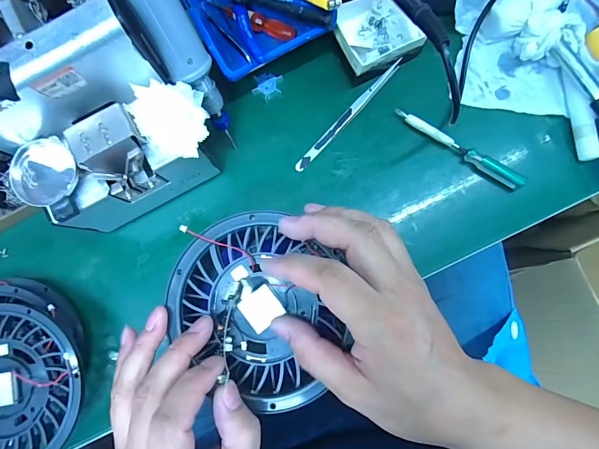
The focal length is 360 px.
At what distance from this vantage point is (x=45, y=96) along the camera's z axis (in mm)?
219

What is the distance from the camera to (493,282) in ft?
1.425

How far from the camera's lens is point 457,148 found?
33.0cm

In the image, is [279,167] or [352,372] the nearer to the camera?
[352,372]

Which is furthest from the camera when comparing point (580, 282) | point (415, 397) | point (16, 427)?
point (580, 282)

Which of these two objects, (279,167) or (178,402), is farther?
(279,167)

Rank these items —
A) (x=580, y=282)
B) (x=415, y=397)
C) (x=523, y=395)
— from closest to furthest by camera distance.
1. (x=415, y=397)
2. (x=523, y=395)
3. (x=580, y=282)

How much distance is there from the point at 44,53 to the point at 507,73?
36.7 centimetres

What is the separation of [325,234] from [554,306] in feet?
1.926

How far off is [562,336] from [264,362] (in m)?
0.598

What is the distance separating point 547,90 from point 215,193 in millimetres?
321

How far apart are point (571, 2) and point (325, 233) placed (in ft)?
1.119

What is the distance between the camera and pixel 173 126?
254mm

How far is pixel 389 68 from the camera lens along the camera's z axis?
0.331m

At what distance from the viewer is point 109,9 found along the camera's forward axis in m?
0.201

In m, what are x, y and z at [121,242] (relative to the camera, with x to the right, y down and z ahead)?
(-0.172, 0.017, 0.335)

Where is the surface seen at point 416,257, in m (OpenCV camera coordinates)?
(0.104, 0.030, 0.324)

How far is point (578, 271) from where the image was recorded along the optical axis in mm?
582

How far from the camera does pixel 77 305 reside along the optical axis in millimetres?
325

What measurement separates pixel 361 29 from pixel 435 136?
0.397 ft

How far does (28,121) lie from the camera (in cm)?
23.1

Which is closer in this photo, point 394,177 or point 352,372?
point 352,372

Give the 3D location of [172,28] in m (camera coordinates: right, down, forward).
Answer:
(-0.088, -0.135, 0.243)
